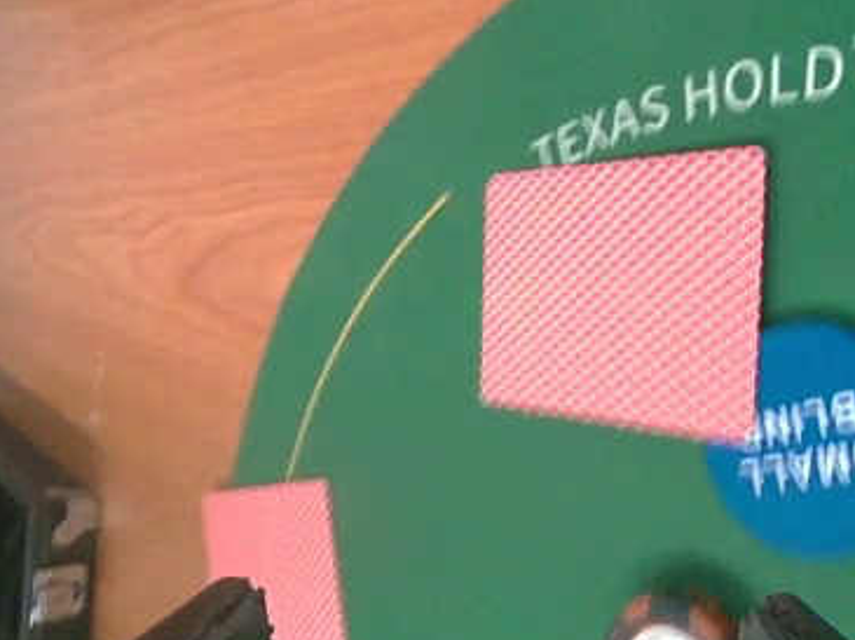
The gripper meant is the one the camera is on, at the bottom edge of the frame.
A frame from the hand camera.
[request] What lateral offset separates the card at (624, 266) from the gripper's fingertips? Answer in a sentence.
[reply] Centering the tool tip on the card at (624, 266) calls for a sideways translation of 2.6 cm to the right.
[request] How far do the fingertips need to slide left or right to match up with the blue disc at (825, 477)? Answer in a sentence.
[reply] With respect to the gripper tips, the lateral displacement of the blue disc at (825, 477) is 6.3 cm to the right.
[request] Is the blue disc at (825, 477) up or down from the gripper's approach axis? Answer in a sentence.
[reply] To aim directly at the blue disc at (825, 477), the end effector must shift, in its own frame, down.
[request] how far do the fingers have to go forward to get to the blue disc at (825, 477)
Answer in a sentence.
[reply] The along-axis distance from the fingertips to the blue disc at (825, 477) works out to 8.2 cm.
